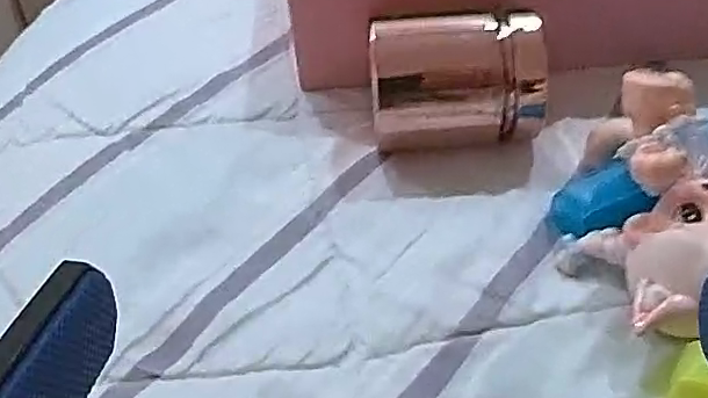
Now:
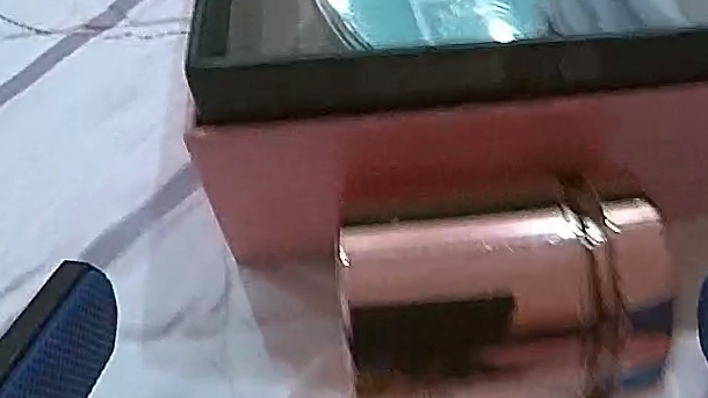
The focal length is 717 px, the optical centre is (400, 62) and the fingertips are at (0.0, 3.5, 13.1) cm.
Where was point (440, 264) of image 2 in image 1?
[421, 39]
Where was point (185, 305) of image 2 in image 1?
[272, 104]
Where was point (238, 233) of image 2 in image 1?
[306, 59]
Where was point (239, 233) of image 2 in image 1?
[307, 59]
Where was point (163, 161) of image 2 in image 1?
[254, 42]
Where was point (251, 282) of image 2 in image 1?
[311, 96]
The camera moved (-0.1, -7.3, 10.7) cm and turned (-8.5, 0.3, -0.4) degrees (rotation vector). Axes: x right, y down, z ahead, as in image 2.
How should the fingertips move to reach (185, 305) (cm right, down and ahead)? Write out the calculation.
Same point in image 1: (272, 104)
Lens distortion: noticeable, but triangulation still works here
Corrected for the turn = (272, 104) rotated by (8.5, -0.3, 0.4) degrees = (268, -4)
Shift in y = -4 − 305 = -309 px
Pixels from centre = -4 − 62 = -66 px
Depth = (focal length × move down − pixels from centre × move ahead) ÷ shift = (717 × (-7.3) − (-66) × 10.7) ÷ (-309) = (-5234.1 − (-706.2)) ÷ (-309) = -4527.9 ÷ (-309) = 14.7 cm
Right of the camera ≈ -4.7 cm
Down from the camera ≈ 5.3 cm
Offset = (right, down, depth) − fingertips = (-4.7, 5.3, 14.7) − (0.0, 3.5, 13.1) = (-4.7, 1.8, 1.6) cm
Between the fingers? no
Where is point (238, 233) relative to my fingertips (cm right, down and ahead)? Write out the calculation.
Same point in image 1: (306, 59)
Lens distortion: small
Corrected for the turn = (306, 59) rotated by (8.5, -0.3, 0.4) degrees = (301, -49)
Shift in y = -49 − 233 = -282 px
Pixels from centre = -49 − 62 = -111 px
Depth = (focal length × move down − pixels from centre × move ahead) ÷ shift = (717 × (-7.3) − (-111) × 10.7) ÷ (-282) = (-5234.1 − (-1187.7)) ÷ (-282) = -4046.4 ÷ (-282) = 14.3 cm
Right of the camera ≈ -3.4 cm
Down from the camera ≈ 3.5 cm
Offset = (right, down, depth) − fingertips = (-3.4, 3.5, 14.3) − (0.0, 3.5, 13.1) = (-3.4, 0.0, 1.2) cm
Between the fingers? maybe
